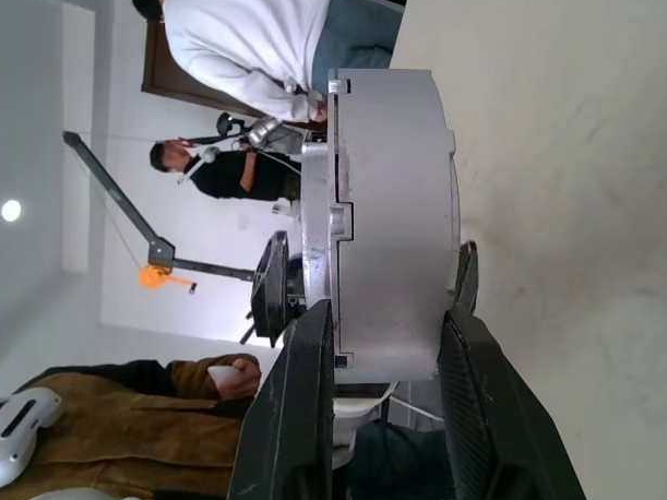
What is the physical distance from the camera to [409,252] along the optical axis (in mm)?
85

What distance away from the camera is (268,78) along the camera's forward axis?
1288 millimetres

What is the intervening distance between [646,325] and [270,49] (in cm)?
122.9

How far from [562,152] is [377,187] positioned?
176 mm

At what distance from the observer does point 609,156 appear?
7.36 inches

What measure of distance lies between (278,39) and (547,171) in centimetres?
112.2

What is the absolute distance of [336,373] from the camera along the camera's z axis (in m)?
0.094

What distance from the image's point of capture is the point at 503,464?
6.2cm

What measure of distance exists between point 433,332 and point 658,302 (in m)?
0.120

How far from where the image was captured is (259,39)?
1.178 metres

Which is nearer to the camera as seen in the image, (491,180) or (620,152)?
(620,152)

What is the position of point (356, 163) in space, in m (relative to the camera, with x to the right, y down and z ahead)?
(0.005, -0.018, 0.087)

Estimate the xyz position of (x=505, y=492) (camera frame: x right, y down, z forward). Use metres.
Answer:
(0.026, 0.036, 0.063)

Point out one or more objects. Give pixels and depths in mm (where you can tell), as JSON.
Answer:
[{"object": "housing", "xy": [390, 205], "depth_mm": 84}, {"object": "brown jacket", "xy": [122, 436]}]

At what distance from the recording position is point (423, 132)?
0.292 feet

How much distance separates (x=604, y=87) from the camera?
7.71 inches

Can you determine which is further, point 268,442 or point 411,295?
point 411,295

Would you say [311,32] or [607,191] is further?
[311,32]
